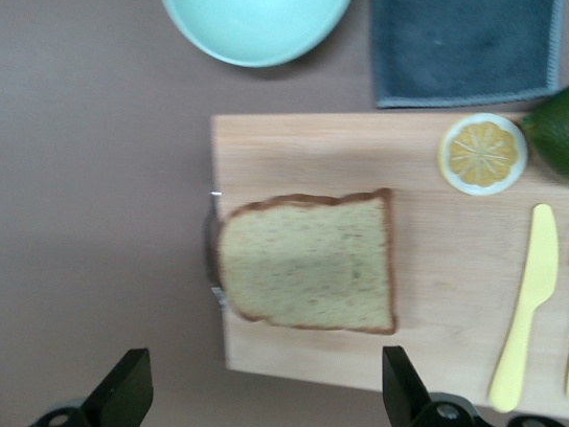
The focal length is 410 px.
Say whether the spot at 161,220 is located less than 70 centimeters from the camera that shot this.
yes
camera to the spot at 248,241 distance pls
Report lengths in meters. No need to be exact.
around 0.33 meters
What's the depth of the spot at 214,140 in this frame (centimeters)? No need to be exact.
around 33 centimeters
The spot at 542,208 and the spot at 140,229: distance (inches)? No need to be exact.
around 13 inches
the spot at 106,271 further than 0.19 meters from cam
yes
